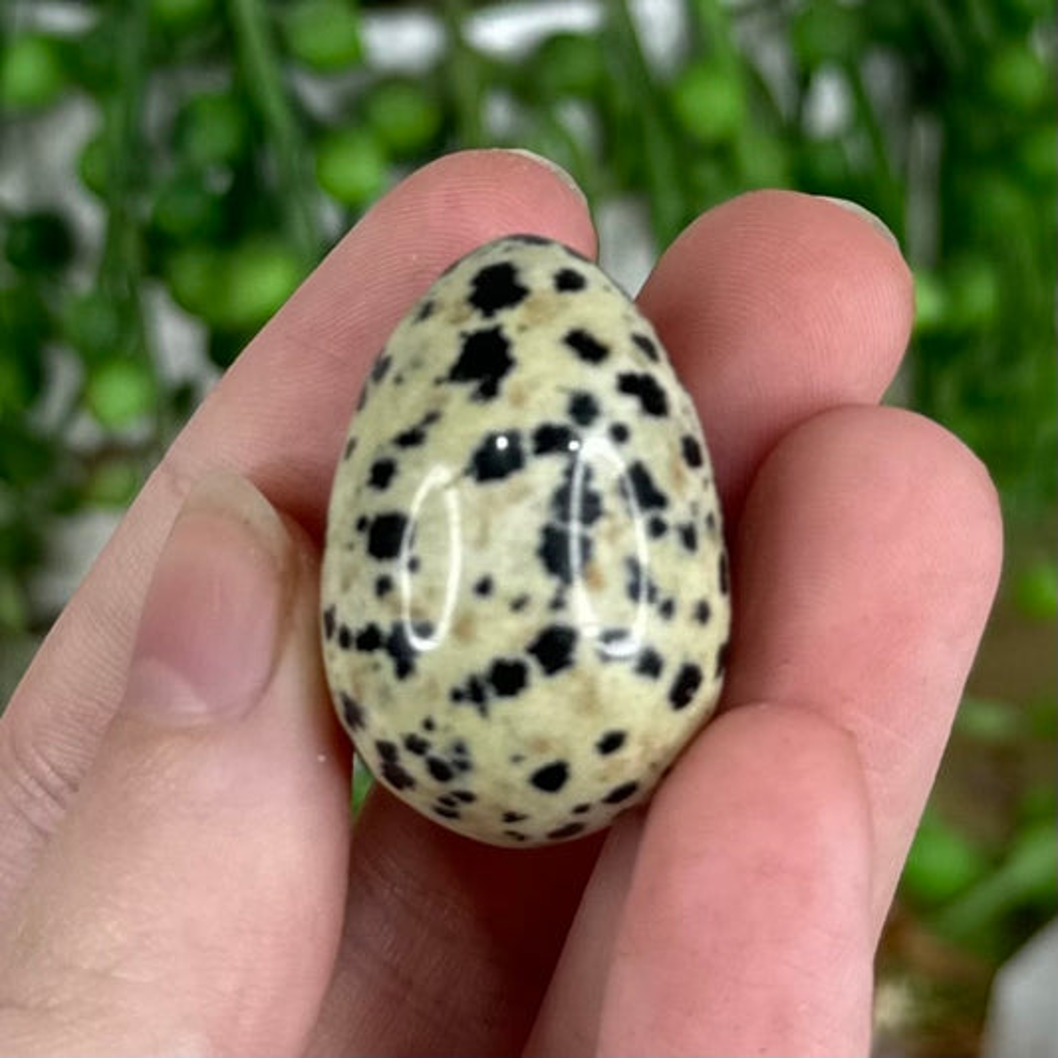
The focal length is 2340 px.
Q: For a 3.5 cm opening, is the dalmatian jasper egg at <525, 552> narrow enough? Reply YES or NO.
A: YES.
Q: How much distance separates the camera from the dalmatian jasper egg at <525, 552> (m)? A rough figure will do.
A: The dalmatian jasper egg at <525, 552> sits about 0.13 m away.
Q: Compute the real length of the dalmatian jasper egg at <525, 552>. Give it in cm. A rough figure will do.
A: About 3 cm.
